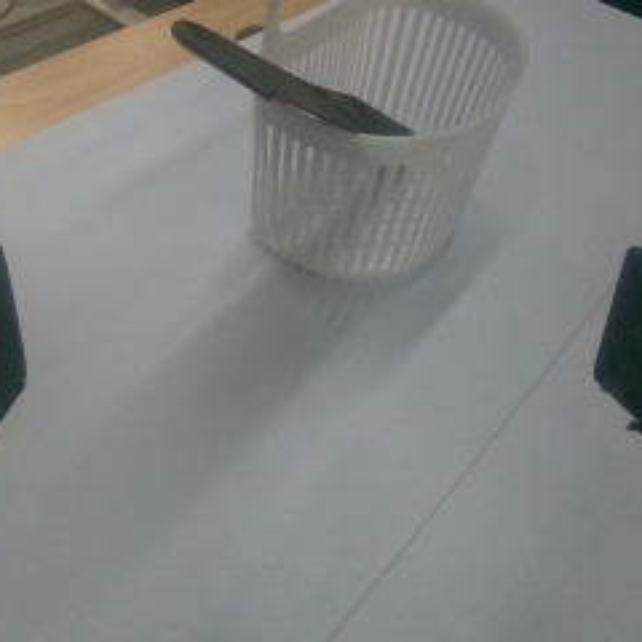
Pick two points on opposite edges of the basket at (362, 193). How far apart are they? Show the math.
Actual size ≈ 9.5 cm
Edges: (257, 135), (487, 142)
Size in pixels = √((487 - 257)² + (142 - 135)²) = 230 px
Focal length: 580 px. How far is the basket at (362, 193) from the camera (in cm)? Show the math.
Depth = focal length · actual size / size in pixels = 580 · 9.5 / 230 = 24.0 cm
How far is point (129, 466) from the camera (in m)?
0.226
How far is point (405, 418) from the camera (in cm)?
24.7
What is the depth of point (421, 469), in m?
0.233
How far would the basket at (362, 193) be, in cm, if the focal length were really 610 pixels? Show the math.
Depth = focal length · actual size / size in pixels = 610 · 9.5 / 230 = 25.2 cm
